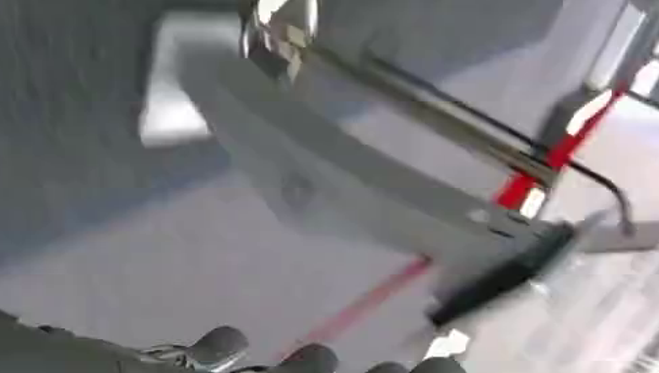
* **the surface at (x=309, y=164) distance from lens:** 1.3 m
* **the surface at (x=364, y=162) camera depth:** 1.2 m
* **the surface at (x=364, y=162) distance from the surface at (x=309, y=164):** 0.1 m
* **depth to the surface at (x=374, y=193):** 1.2 m
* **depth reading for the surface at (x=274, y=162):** 1.3 m
